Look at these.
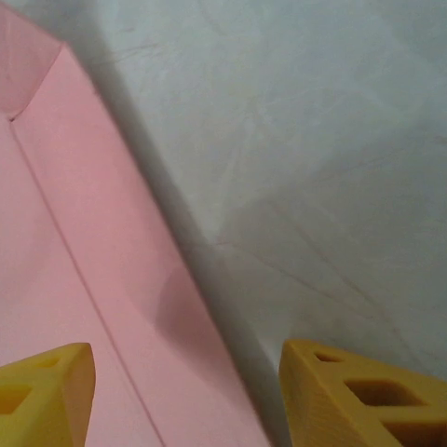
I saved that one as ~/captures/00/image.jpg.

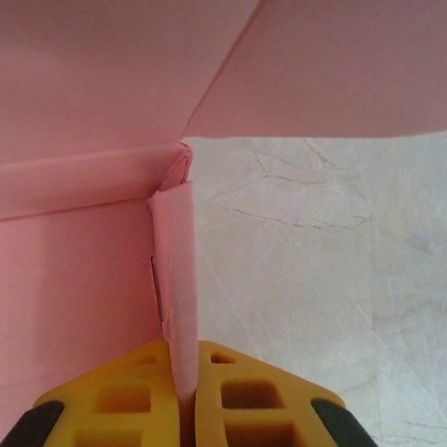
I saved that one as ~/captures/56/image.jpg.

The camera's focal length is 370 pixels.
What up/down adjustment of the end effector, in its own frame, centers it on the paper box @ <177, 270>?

up: 0.032 m

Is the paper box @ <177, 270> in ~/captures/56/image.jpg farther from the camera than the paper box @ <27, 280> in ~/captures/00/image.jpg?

nope

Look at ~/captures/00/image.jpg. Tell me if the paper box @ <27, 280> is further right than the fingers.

nope

